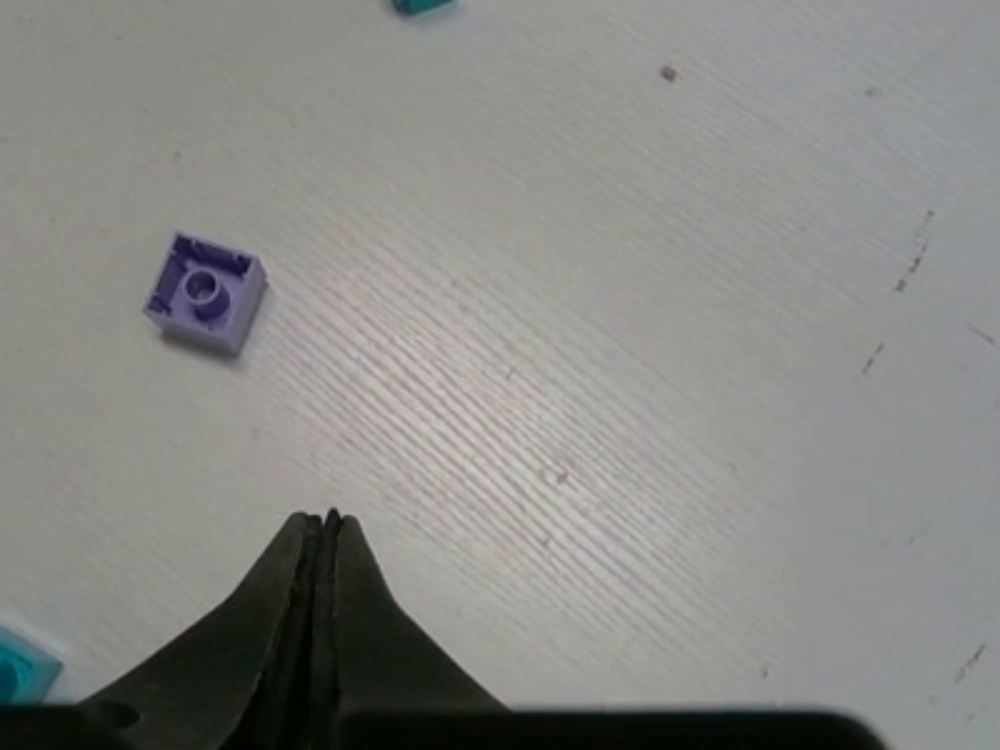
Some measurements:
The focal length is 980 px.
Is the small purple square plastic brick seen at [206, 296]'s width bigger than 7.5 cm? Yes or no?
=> no
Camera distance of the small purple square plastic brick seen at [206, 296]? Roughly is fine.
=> 35 cm
